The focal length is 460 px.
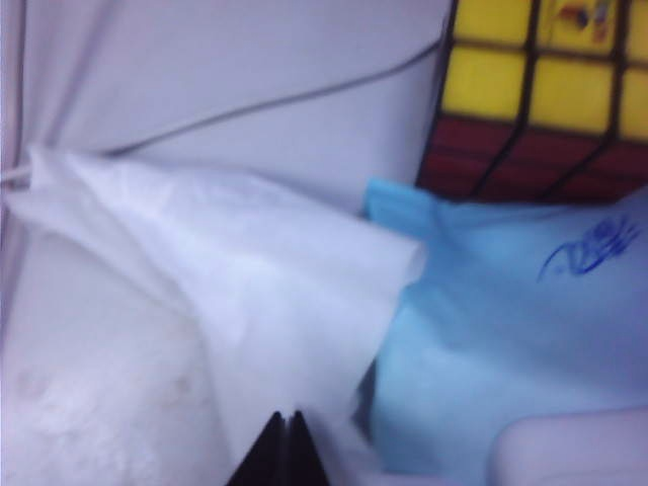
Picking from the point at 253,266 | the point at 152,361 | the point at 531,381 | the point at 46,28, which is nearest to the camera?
the point at 531,381

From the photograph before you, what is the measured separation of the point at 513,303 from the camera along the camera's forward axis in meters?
0.114

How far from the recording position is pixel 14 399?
0.519 ft

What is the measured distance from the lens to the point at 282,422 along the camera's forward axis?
90 mm

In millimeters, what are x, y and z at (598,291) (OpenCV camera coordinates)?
(64, 12, 109)

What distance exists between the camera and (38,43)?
18.9 centimetres

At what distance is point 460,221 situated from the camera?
5.31 inches

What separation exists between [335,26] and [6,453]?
0.191 meters

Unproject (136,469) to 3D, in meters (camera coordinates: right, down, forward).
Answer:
(-0.063, 0.074, 0.149)

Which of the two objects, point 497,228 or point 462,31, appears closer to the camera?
point 462,31

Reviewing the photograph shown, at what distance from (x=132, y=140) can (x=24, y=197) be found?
4.2 centimetres

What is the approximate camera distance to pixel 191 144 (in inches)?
6.79

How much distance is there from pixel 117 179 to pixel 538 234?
125 millimetres

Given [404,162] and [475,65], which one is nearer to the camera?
[475,65]

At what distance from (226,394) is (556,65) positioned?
120mm

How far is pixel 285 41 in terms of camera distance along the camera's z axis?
17.8 cm

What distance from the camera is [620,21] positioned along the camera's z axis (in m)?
0.105
